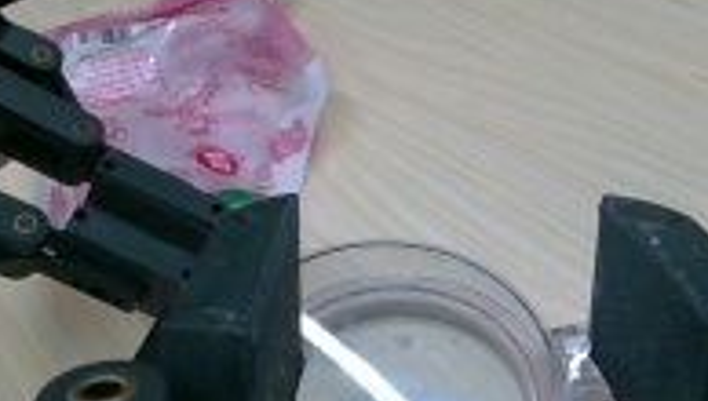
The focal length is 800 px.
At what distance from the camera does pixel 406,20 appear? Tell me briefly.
466 millimetres.
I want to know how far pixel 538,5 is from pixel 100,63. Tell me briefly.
It comes to 246 millimetres.
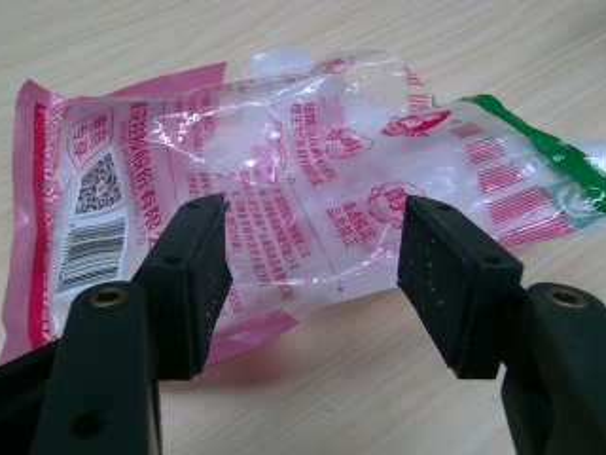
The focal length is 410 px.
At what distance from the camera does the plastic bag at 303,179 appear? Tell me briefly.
155 millimetres.
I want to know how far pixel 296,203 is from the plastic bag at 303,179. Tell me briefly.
It comes to 12 millimetres.
